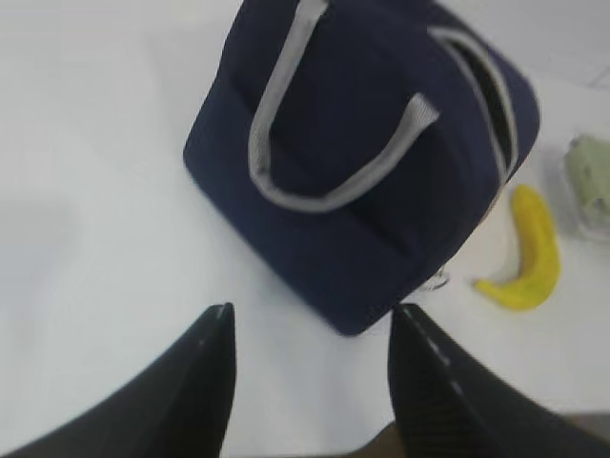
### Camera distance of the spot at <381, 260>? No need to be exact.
321 millimetres

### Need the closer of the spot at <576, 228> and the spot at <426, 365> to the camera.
the spot at <426, 365>

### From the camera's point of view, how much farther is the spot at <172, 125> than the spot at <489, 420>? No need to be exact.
368 millimetres

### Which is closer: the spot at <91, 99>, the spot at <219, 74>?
the spot at <219, 74>

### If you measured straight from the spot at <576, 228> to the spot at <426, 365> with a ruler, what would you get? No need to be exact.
579 millimetres

